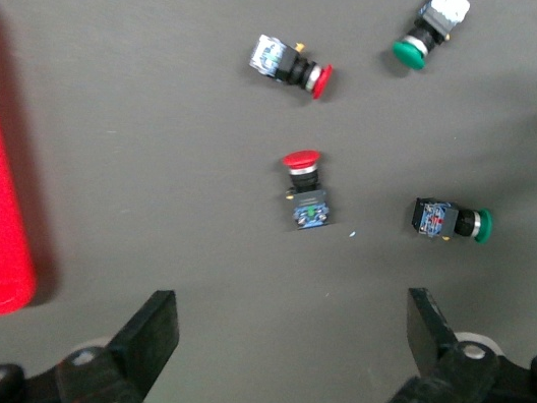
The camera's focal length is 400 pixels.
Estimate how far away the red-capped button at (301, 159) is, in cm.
42.4
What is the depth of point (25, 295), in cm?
41.4
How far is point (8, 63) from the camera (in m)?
0.394
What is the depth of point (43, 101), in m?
0.402
